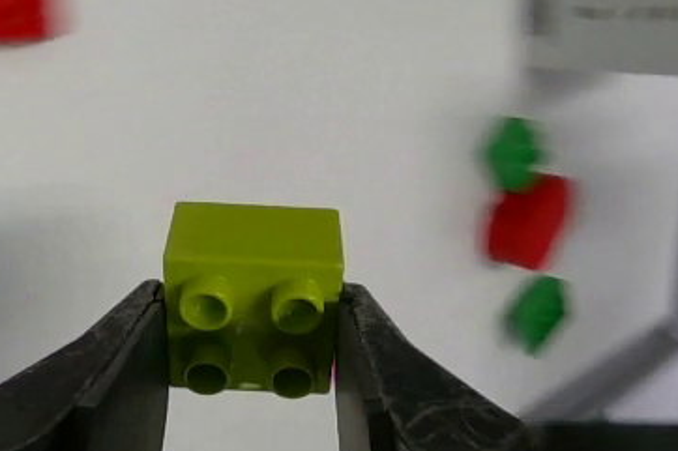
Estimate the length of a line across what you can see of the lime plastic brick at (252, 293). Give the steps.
Physical size ≈ 3.6 cm
Endpoints: (248, 390), (257, 207)
Apparent size = √((257 − 248)² + (390 − 207)²) = 183 px
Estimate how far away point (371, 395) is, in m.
0.089
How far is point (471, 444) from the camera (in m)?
0.070
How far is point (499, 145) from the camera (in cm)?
43.0
